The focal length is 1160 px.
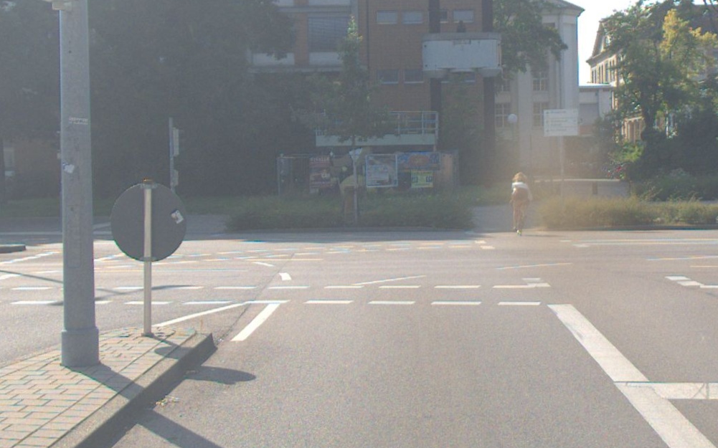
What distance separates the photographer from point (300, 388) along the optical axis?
7.81 meters

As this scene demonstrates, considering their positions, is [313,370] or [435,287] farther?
[435,287]

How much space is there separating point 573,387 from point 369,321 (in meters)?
3.49

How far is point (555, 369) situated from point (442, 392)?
115 centimetres

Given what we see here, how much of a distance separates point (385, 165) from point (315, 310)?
33158mm

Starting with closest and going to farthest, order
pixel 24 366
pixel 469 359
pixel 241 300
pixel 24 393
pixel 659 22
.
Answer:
pixel 24 393
pixel 24 366
pixel 469 359
pixel 241 300
pixel 659 22

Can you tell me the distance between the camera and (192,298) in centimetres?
1356

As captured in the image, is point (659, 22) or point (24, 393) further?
point (659, 22)

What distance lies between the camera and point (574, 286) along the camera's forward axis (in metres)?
13.6

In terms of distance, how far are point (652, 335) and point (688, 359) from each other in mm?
1127

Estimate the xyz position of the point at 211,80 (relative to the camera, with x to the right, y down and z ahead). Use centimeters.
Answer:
(-592, -549, 4672)

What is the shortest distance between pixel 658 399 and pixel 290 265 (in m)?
12.5

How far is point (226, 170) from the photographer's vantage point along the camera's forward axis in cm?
5372

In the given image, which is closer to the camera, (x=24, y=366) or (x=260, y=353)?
(x=24, y=366)

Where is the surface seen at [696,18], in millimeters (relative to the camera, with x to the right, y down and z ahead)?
(19502, -11276, 65397)

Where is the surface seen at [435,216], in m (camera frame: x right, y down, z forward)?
(2.31, -0.23, 34.60)

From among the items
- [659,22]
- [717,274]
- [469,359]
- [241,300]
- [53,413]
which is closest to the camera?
[53,413]

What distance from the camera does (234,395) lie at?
7.58 m

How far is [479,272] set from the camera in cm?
1629

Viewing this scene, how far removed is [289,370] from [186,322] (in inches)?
121

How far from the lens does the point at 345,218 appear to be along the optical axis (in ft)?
118

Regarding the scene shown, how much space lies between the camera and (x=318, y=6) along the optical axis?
73.3m

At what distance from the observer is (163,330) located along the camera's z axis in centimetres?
971
